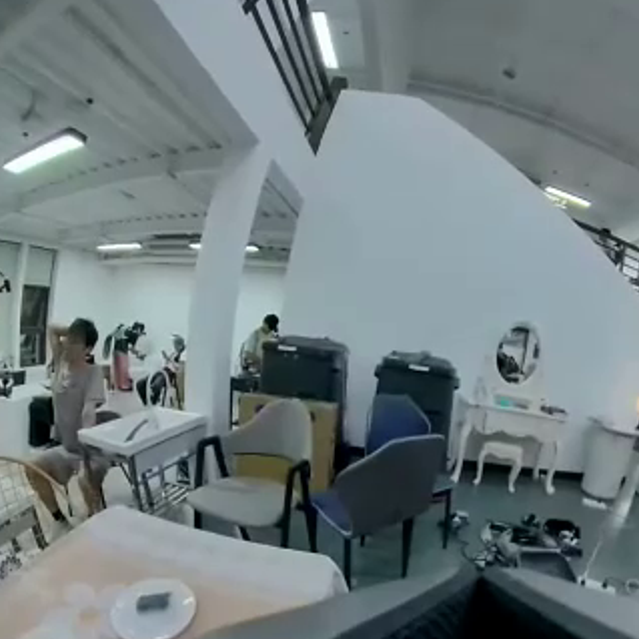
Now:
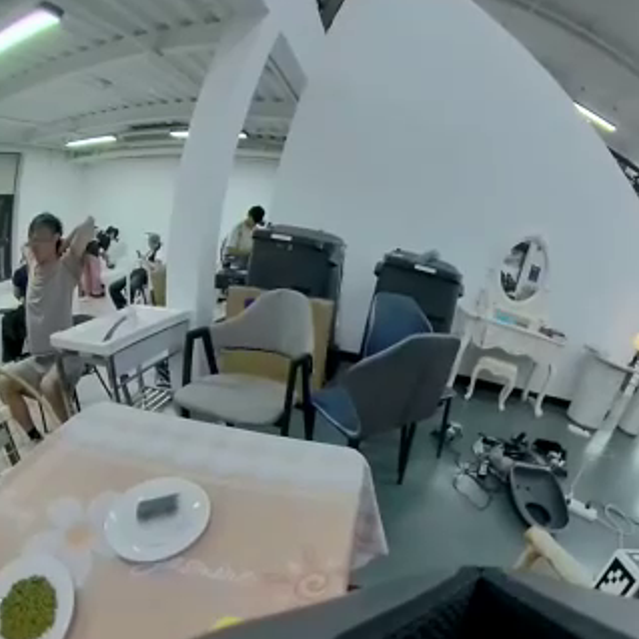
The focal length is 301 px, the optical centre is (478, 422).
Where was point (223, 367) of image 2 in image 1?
[234, 470]
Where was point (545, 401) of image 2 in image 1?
[556, 477]
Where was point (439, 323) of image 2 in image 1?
[437, 416]
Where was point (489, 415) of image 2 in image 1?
[499, 498]
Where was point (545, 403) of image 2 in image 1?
[556, 479]
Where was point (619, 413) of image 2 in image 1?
[637, 478]
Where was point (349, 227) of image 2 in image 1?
[350, 330]
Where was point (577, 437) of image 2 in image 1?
[593, 511]
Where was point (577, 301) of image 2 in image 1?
[575, 375]
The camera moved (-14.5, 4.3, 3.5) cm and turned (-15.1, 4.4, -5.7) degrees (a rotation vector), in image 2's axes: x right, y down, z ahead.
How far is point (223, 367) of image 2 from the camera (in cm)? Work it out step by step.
Match in image 1: (234, 470)
Lens distortion: too large to triangulate
Depth by eye ≈ 146.6 cm
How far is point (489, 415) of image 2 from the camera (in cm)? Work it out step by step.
Match in image 1: (499, 498)
Lens distortion: small
Corrected for the turn = (499, 498) rotated by (15.1, -4.4, 5.7) degrees = (472, 418)
Shift in x = 472 − 489 = -17 px
Pixels from centre = 472 − 478 = -6 px
Depth = (focal length × move right − pixels from centre × move ahead) ÷ shift = (301 × (-14.5) − (-6) × 3.5) ÷ (-17) = (-4364.5 − (-21)) ÷ (-17) = -4343.5 ÷ (-17) = 255.5 cm
